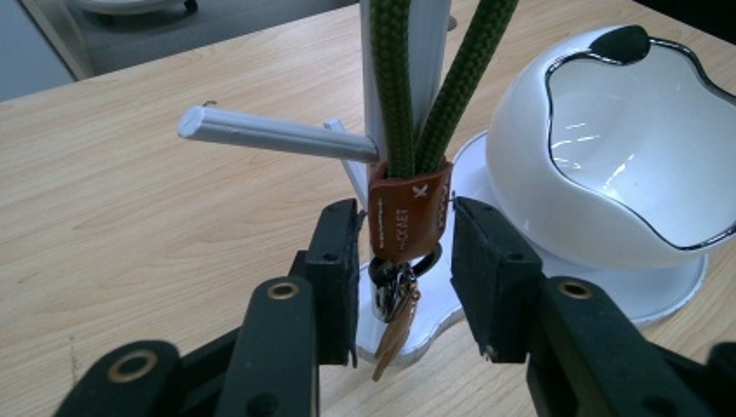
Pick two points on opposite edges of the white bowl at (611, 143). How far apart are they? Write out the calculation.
True size: about 12.1 cm
Edge pixels: (611, 28), (611, 268)
Size in the image = 268 - 28 = 240 px
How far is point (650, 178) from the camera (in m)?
0.238
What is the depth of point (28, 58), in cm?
112.5
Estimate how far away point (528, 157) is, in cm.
18.4
